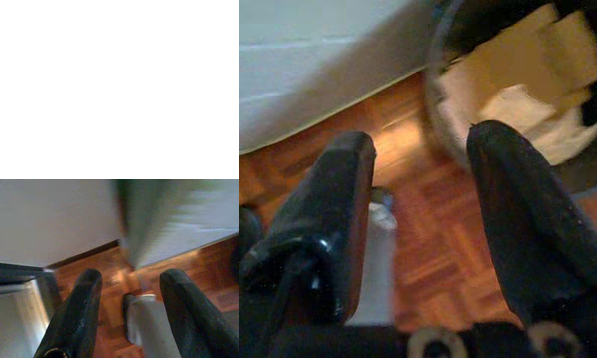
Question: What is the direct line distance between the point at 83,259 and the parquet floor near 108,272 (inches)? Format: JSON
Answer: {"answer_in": 4.9}

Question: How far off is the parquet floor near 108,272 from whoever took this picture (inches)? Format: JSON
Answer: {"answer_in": 26.3}

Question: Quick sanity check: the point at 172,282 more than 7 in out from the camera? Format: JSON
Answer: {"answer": false}

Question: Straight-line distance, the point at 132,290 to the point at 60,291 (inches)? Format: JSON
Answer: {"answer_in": 12.4}

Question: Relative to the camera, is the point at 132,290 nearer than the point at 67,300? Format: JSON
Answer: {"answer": false}

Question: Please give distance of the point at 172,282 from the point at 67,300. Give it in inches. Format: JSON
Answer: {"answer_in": 2.2}

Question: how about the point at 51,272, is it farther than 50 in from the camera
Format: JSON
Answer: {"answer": false}

